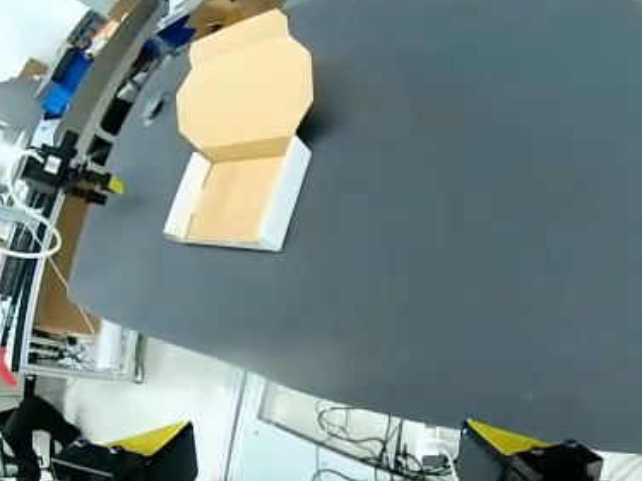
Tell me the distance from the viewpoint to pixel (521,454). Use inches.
2.7 in
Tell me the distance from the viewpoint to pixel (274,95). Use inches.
17.3 in
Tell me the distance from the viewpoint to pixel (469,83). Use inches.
15.4 in
